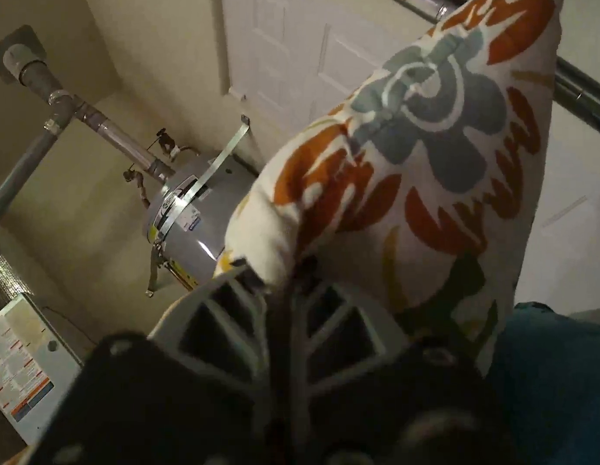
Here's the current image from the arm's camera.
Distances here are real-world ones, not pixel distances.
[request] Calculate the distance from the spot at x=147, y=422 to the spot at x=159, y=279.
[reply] around 253.3 cm
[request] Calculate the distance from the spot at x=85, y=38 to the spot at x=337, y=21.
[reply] around 201.9 cm
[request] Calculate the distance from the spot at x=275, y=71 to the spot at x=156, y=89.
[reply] around 122.2 cm
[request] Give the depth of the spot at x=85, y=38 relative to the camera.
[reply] around 237.1 cm
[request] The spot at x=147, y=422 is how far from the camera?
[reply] around 6.8 cm
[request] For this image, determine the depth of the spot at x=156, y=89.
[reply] around 243.2 cm
